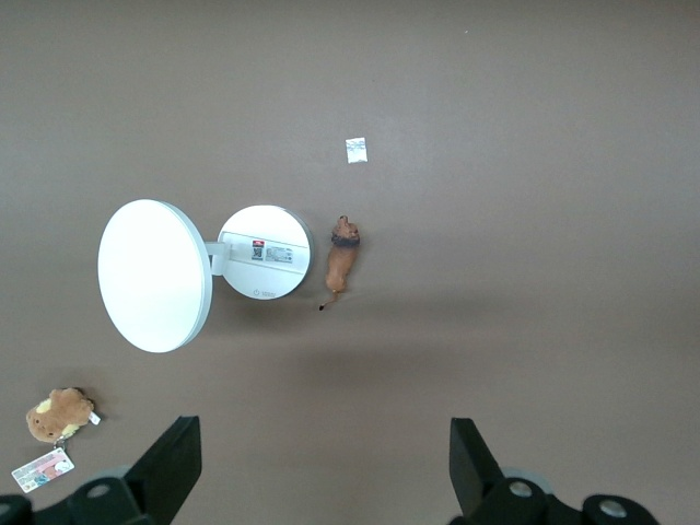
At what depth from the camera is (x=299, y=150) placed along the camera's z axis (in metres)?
0.542

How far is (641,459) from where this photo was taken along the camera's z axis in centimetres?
57.2

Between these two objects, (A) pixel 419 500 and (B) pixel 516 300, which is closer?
(B) pixel 516 300

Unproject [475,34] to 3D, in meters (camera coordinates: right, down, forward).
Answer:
(0.149, -0.284, 0.514)

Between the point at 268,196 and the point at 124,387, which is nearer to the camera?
the point at 268,196

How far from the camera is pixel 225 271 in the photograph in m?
0.525

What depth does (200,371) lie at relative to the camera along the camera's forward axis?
0.586 metres

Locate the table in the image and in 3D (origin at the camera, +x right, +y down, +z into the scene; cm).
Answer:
(325, 458), at (-3.9, 26.9, 59.3)

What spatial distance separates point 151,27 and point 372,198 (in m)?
0.352

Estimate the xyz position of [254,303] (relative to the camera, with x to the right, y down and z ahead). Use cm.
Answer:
(-13.3, 4.9, 57.0)

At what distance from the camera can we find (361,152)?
1.766 ft

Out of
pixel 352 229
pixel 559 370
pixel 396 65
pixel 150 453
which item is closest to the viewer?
pixel 150 453

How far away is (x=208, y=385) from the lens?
588 millimetres

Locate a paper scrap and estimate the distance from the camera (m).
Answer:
(357,151), 0.538 m

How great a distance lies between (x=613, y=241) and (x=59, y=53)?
2.457 ft

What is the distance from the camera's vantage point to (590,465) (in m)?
0.576

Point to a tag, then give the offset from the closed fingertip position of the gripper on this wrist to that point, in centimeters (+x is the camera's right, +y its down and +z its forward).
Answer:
(44,470), offset (-43.4, 23.1, 44.1)

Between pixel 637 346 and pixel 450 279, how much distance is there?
26.2 centimetres

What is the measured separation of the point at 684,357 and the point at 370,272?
0.427 metres

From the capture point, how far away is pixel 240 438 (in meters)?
0.596
